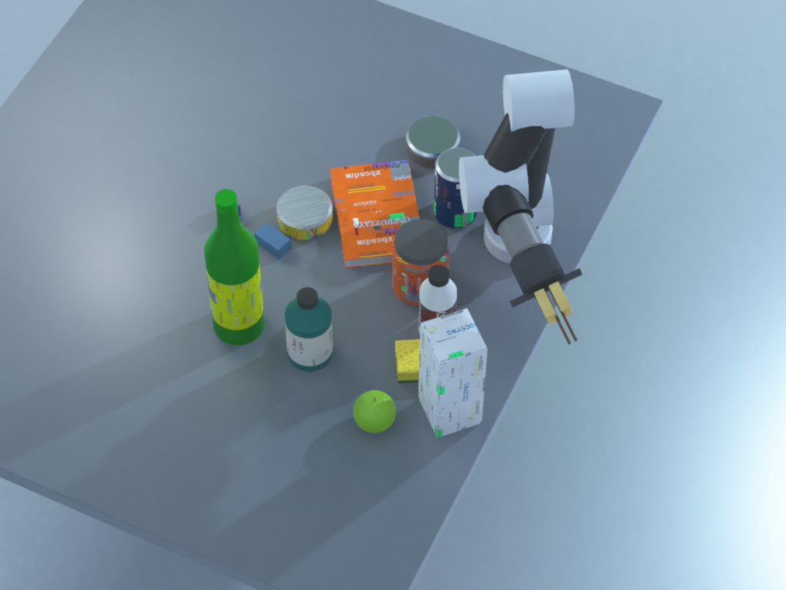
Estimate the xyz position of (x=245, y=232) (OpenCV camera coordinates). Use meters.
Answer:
(-0.205, -0.087, 2.741)

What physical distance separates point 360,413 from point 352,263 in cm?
29.3

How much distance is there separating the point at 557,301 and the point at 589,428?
0.947 m

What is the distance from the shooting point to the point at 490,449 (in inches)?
137.89

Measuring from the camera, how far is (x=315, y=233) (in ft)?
9.848

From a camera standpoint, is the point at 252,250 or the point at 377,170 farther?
the point at 377,170

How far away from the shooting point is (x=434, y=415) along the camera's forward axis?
2.780 m

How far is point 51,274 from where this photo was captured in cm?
297.4

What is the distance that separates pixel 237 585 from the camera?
131.62 inches

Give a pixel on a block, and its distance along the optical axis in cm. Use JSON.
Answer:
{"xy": [272, 240], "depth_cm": 298.2}

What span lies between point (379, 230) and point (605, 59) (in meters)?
1.206

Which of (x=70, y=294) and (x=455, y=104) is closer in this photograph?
(x=70, y=294)

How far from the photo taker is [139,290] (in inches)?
116.42

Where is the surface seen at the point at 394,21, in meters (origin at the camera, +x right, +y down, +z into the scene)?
(0.002, -0.455, 3.281)

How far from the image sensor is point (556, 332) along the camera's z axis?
11.974 feet

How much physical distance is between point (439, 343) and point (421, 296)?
172 mm

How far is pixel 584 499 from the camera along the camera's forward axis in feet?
11.297

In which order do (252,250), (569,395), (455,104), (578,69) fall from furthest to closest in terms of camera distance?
(578,69)
(569,395)
(455,104)
(252,250)

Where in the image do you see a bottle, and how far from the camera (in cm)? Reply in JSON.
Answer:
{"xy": [233, 276], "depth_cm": 276.1}
